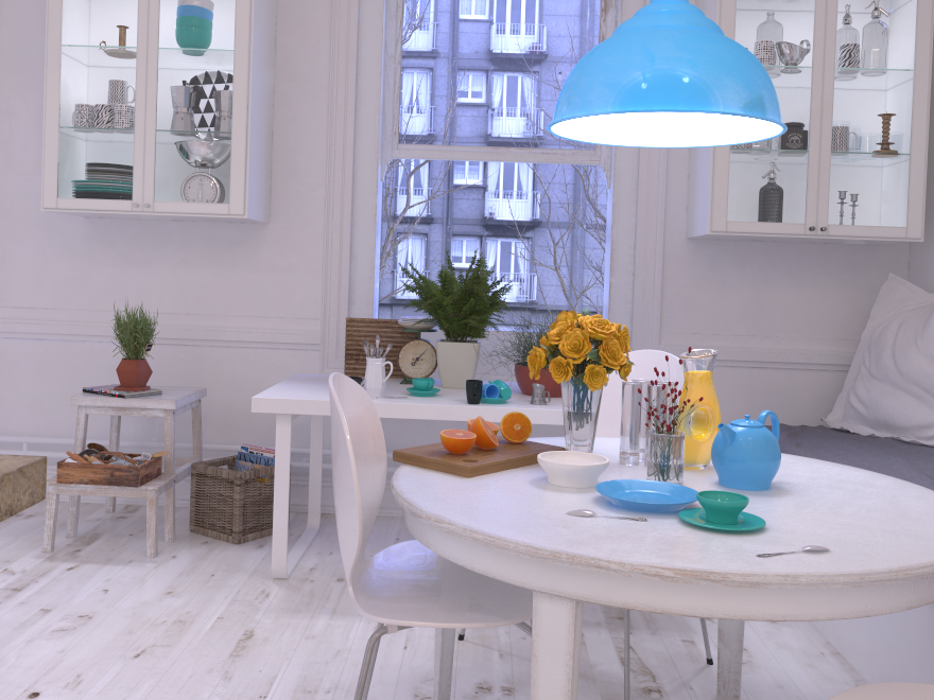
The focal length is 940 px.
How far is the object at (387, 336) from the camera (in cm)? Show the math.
Opposite edges: (345, 336), (419, 336)
Real size: about 29.6 cm
Size in the image = 419 - 345 = 74 px
Depth = focal length * real size / size in the image = 940 * 29.6 / 74 = 376.0 cm
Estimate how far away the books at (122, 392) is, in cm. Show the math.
Opposite edges: (82, 390), (162, 393)
Real size: about 31.0 cm
Size in the image = sqrt((162 - 82)^2 + (393 - 390)^2) = 80 px
Depth = focal length * real size / size in the image = 940 * 31.0 / 80 = 364.2 cm
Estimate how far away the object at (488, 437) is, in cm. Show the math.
Opposite edges: (441, 439), (532, 425)
Real size: about 21.0 cm
Size in the image = sqrt((532 - 441)^2 + (439 - 425)^2) = 92 px
Depth = focal length * real size / size in the image = 940 * 21.0 / 92 = 214.6 cm
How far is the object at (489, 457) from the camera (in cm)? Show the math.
Opposite edges: (392, 456), (563, 449)
Real size: about 38.7 cm
Size in the image = sqrt((563 - 392)^2 + (456 - 449)^2) = 171 px
Depth = focal length * real size / size in the image = 940 * 38.7 / 171 = 212.7 cm
